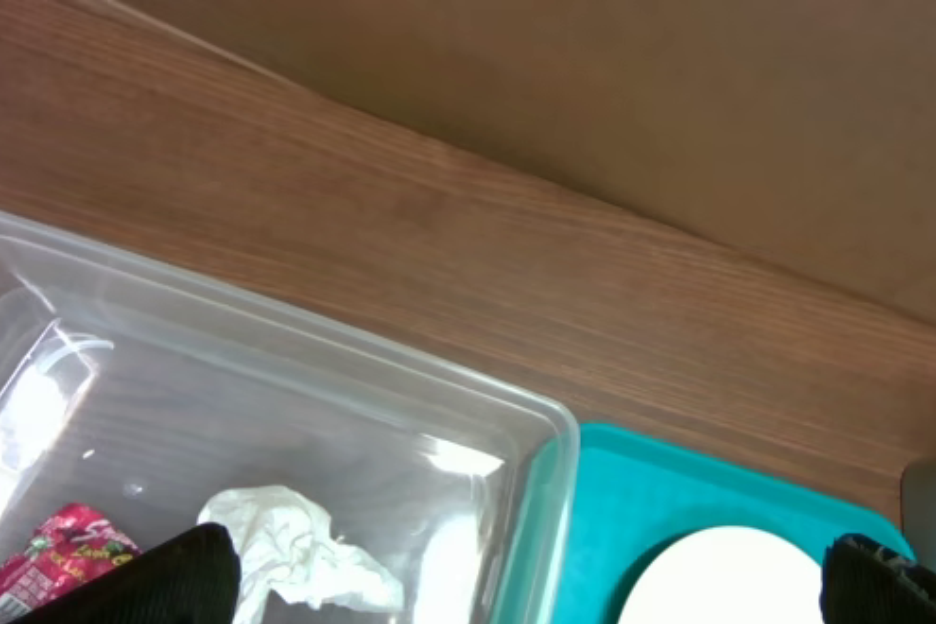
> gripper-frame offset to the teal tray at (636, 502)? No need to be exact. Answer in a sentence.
In the tool frame, the offset from the fingertips to the teal tray at (636, 502) is 71 mm right, 213 mm down and 261 mm forward.
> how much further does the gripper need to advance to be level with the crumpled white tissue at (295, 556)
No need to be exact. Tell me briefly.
About 162 mm.
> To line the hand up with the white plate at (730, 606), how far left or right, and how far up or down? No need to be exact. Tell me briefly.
134 mm right and 271 mm down, roughly.
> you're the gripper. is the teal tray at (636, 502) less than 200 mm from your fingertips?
Nope.
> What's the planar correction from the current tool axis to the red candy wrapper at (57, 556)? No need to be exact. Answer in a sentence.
The sideways and vertical offset from the gripper's axis to the red candy wrapper at (57, 556) is 234 mm left and 155 mm down.
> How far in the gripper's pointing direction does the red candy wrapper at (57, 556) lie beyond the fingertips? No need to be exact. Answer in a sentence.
That'd be 151 mm.
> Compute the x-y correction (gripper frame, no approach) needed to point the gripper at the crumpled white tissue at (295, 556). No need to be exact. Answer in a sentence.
The in-plane displacement from the gripper axis to the crumpled white tissue at (295, 556) amounts to 122 mm left and 165 mm down.
